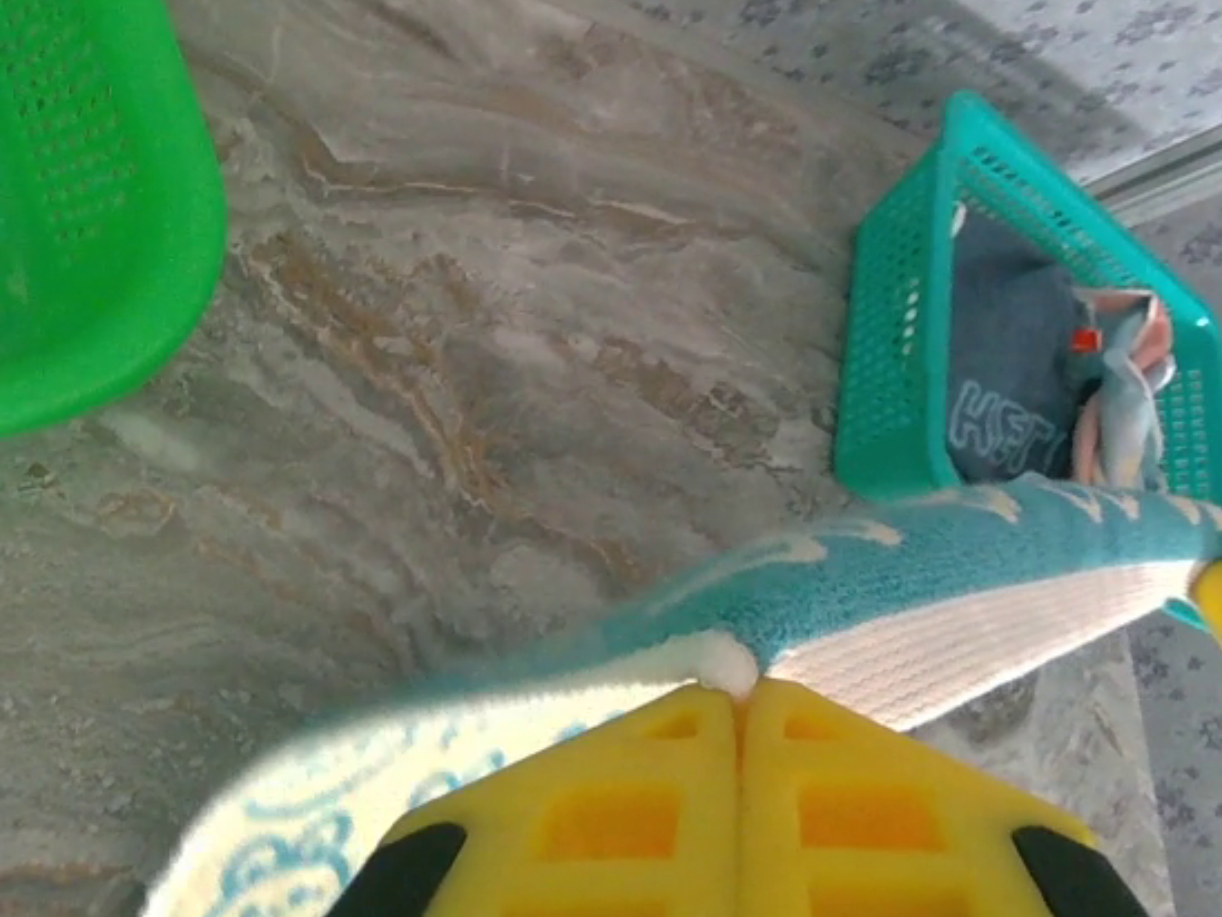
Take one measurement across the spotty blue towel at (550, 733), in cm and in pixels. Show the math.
Actual size ≈ 34.0 cm
Opposite edges: (169, 866), (1207, 505)
Size in pixels = √((1207 - 169)² + (866 - 505)²) = 1099 px
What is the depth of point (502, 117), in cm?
43.2
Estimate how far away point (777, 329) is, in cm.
52.2
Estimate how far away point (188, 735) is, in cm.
29.3
